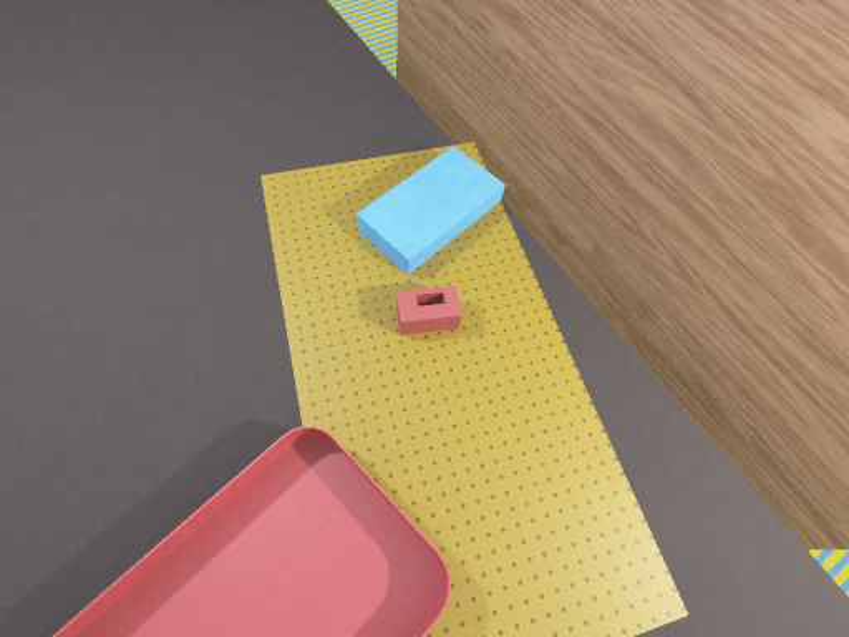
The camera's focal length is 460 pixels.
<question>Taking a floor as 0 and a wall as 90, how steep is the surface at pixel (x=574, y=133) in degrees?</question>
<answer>90 degrees</answer>
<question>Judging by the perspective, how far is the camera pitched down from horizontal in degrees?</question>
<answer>63 degrees</answer>
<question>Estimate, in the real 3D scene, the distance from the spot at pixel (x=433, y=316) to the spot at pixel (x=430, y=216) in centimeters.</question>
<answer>13 cm</answer>
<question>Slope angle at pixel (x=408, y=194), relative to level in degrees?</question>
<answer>0 degrees</answer>
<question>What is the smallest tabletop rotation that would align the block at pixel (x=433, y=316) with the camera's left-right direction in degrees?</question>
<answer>9 degrees</answer>
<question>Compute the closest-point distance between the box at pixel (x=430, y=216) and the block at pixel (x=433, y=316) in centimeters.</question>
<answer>4 cm</answer>
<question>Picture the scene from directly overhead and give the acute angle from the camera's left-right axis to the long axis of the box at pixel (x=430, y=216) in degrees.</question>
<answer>45 degrees</answer>
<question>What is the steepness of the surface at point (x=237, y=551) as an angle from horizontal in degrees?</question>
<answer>0 degrees</answer>
